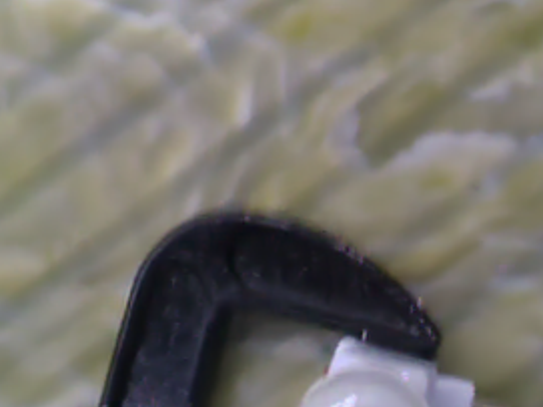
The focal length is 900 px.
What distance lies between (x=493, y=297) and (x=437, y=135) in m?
0.076

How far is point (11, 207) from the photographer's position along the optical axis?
435 millimetres

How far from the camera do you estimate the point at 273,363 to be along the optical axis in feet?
1.345

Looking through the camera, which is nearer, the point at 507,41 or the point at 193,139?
the point at 507,41

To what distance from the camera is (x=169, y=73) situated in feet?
1.379

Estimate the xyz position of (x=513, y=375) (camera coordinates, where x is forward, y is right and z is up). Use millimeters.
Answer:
(388, 107, -76)

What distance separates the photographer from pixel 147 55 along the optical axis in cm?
42.3

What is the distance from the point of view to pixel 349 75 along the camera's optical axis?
40.4 centimetres

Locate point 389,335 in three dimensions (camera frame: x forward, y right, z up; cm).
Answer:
(38.1, 5.0, -5.6)

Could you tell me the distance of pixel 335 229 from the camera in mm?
404

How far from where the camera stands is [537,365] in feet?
1.265

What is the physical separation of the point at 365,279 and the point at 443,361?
0.053m

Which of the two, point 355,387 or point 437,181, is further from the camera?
point 437,181

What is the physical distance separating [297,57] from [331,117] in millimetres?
31

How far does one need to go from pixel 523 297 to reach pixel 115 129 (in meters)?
0.199

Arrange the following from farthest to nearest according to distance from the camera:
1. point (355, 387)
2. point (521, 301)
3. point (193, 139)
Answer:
point (193, 139) > point (521, 301) > point (355, 387)

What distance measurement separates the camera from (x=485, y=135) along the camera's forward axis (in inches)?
15.42
